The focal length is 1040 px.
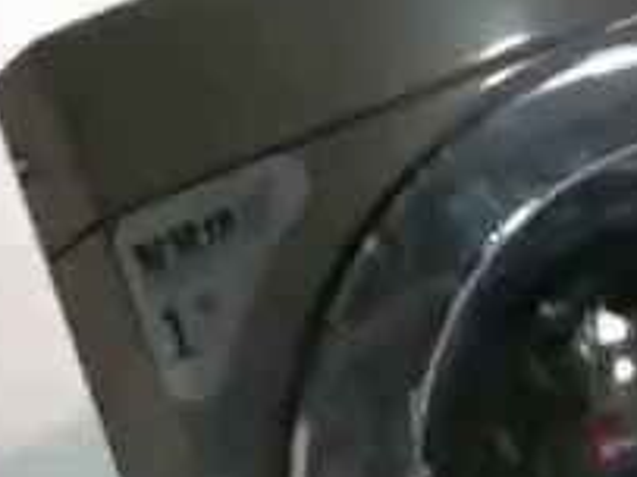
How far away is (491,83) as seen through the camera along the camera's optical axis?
65.5 cm

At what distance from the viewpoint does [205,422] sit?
594mm

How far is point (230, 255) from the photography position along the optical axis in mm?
625

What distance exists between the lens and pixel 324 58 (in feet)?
2.172

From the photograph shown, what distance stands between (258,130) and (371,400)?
186 millimetres

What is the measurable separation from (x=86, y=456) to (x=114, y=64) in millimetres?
752

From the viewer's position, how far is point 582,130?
60.8cm

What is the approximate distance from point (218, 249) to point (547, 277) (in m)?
0.195

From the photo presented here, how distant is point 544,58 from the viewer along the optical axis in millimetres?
659

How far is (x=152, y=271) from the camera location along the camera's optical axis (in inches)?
24.70

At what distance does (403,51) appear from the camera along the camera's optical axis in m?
0.662

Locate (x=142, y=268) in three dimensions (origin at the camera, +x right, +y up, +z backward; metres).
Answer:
(-0.105, -0.020, -0.629)

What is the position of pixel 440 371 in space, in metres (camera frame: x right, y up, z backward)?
(0.068, -0.075, -0.571)

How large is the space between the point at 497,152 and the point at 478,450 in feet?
0.565

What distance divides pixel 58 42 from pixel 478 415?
1.150 feet

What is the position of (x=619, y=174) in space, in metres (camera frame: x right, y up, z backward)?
(0.174, 0.036, -0.602)

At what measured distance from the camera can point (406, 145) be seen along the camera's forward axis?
641 mm

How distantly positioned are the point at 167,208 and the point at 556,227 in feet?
0.760
